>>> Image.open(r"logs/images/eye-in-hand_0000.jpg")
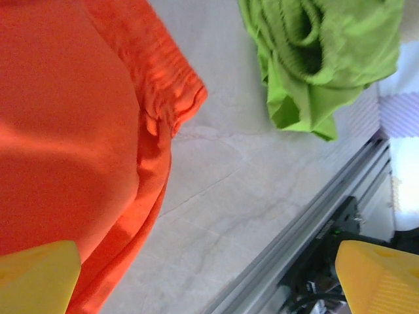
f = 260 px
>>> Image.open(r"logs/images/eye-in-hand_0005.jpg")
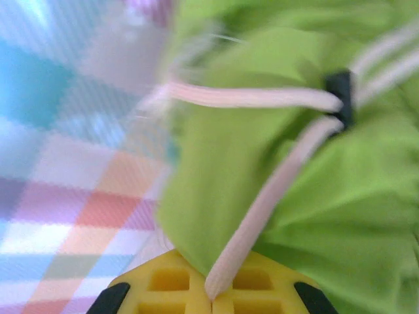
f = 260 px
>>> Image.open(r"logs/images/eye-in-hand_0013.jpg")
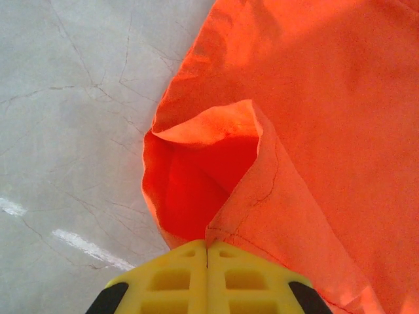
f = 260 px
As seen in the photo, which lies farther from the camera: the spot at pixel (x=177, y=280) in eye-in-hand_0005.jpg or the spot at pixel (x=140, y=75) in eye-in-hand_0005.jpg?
That would be the spot at pixel (x=140, y=75) in eye-in-hand_0005.jpg.

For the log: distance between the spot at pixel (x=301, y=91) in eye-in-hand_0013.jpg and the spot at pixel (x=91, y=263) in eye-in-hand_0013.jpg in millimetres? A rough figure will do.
I get 191 mm.

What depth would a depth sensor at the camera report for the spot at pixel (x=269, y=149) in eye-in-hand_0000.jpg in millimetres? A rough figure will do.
About 256 mm from the camera.

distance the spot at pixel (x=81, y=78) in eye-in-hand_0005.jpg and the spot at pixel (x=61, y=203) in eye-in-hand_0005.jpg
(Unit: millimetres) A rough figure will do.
210 mm

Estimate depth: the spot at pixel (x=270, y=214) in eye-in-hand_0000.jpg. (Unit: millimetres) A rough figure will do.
262 mm or so.

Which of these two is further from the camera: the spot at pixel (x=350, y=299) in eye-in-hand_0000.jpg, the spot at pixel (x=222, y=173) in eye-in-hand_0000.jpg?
The spot at pixel (x=222, y=173) in eye-in-hand_0000.jpg is more distant.

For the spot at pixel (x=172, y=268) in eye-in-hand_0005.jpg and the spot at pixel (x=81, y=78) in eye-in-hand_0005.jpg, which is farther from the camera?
The spot at pixel (x=81, y=78) in eye-in-hand_0005.jpg is further away.

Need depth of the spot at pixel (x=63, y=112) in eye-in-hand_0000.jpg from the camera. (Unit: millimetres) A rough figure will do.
About 126 mm.

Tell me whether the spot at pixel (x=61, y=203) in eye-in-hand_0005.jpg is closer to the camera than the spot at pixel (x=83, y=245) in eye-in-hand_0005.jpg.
Yes

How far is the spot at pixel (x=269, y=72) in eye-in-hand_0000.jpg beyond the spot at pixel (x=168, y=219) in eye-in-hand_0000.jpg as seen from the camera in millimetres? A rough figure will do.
About 45 mm further away.

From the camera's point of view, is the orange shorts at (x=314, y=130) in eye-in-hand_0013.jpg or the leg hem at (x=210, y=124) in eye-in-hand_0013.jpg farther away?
The orange shorts is further.

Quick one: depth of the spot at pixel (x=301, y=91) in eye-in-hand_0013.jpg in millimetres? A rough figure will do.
196 mm.

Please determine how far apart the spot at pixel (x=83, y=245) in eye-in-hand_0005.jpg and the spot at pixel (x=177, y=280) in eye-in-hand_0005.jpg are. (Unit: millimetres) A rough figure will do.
It's about 489 mm.

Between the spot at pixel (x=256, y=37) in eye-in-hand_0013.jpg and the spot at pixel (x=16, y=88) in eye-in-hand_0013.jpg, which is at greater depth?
It would be the spot at pixel (x=256, y=37) in eye-in-hand_0013.jpg.

